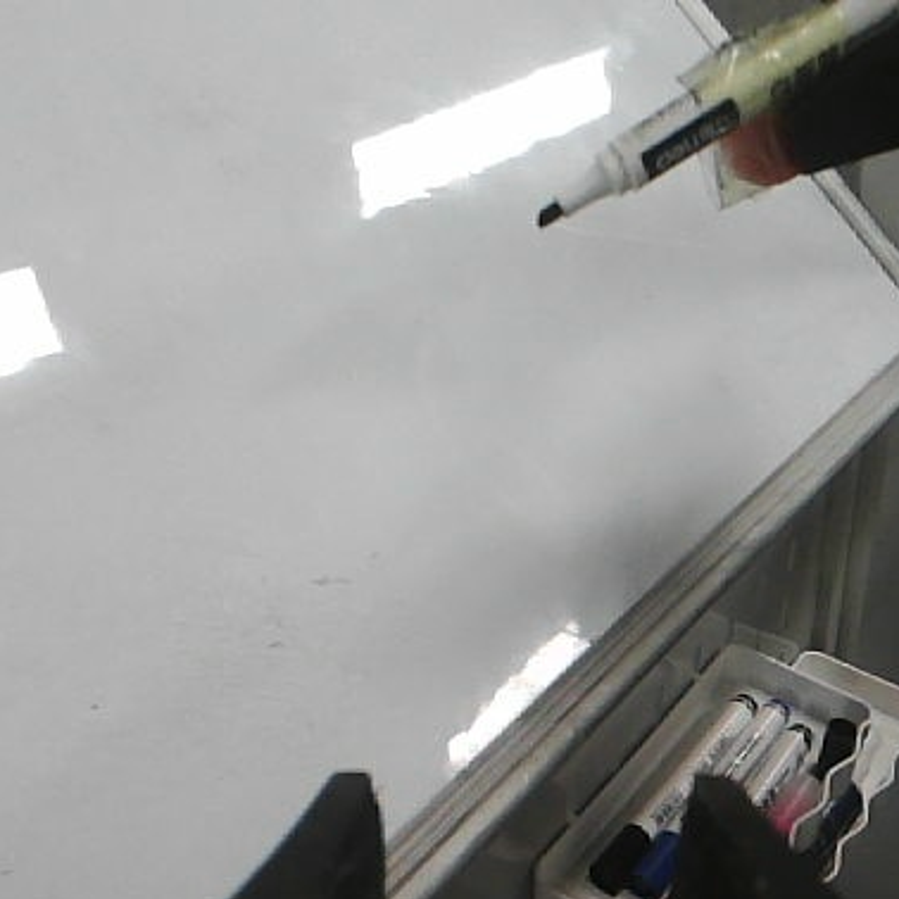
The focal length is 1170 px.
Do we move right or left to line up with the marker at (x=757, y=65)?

right

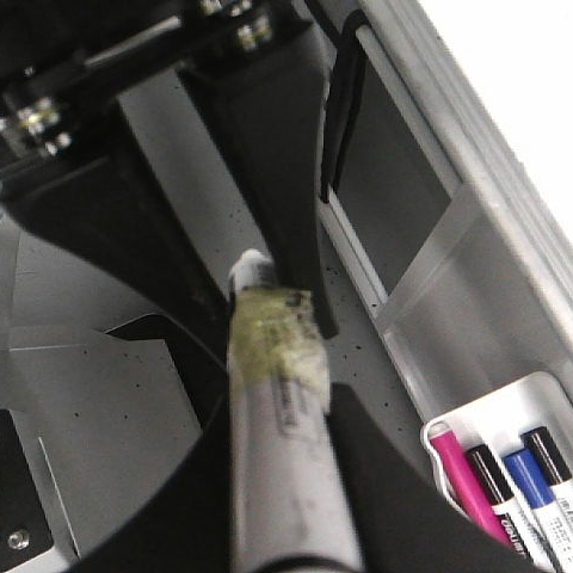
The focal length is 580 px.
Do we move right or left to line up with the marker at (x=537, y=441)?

right

